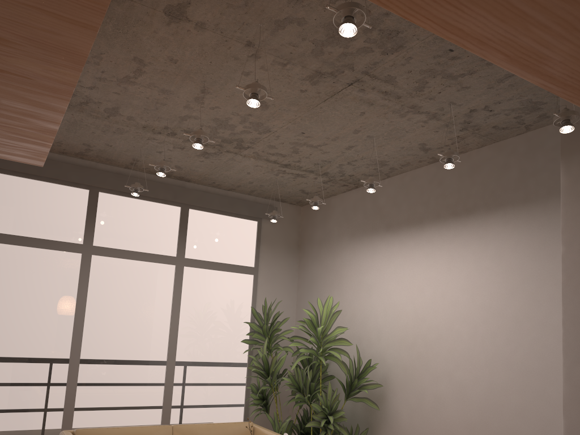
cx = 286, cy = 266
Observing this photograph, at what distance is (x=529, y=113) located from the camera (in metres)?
3.63

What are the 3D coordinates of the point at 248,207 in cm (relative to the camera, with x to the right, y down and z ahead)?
(-48, -73, 627)

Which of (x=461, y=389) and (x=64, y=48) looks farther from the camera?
(x=461, y=389)

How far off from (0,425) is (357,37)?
182 inches

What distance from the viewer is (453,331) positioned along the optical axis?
4338mm

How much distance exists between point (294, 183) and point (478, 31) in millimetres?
4014

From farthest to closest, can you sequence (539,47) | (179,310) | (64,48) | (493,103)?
(179,310), (493,103), (539,47), (64,48)

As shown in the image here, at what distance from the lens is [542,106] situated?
351 cm

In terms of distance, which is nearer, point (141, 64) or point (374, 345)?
point (141, 64)

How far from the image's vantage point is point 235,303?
20.1 ft

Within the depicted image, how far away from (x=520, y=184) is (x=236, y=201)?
3.34m

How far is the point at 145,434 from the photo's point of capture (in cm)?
424

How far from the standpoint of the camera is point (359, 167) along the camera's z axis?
5.04 m

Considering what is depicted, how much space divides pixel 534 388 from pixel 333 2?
2950 mm

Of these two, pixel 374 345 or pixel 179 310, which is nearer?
pixel 374 345

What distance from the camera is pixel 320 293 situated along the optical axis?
20.1ft

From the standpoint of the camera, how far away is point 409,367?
473cm

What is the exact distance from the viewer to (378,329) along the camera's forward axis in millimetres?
5166

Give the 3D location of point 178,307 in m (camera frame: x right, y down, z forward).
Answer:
(-1.24, 0.48, 5.74)

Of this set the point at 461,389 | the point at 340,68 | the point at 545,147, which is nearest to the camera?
the point at 340,68

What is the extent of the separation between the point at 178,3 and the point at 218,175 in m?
2.98

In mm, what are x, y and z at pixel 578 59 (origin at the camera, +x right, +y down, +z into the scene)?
(1089, -769, 1863)

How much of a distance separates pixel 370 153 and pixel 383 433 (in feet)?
8.90
